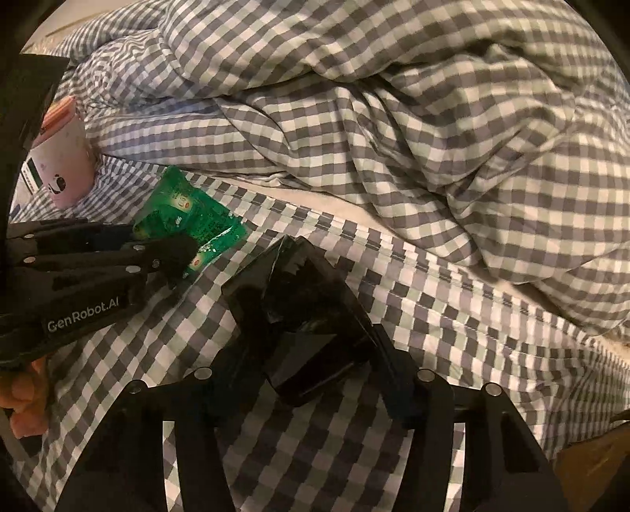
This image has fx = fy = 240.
<question>How much farther away does the surface at (388, 260) sit than the surface at (476, 368)?</question>
<answer>1.7 inches.</answer>
<question>How much farther away does the surface at (152, 175) sit than the surface at (390, 279)?</question>
<answer>2.1 inches.</answer>
<question>How much farther away does the surface at (375, 202) sit than the surface at (485, 322)?</question>
<answer>1.7 inches.</answer>
